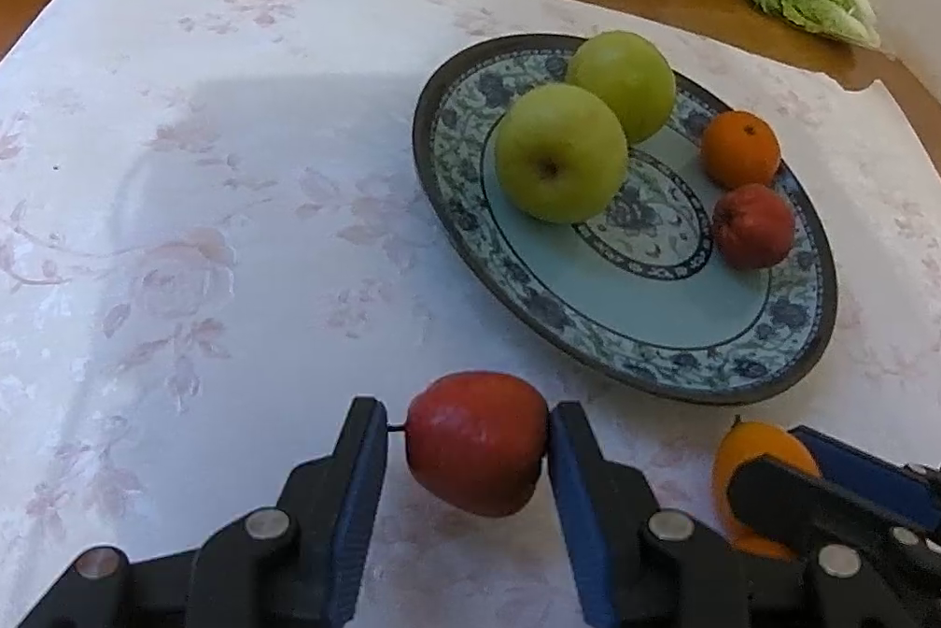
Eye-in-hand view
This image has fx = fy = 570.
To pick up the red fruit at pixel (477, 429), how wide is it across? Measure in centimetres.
2.8 cm.
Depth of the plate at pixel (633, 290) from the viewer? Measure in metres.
0.184 m.
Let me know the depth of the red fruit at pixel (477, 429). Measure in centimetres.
10.6 cm.
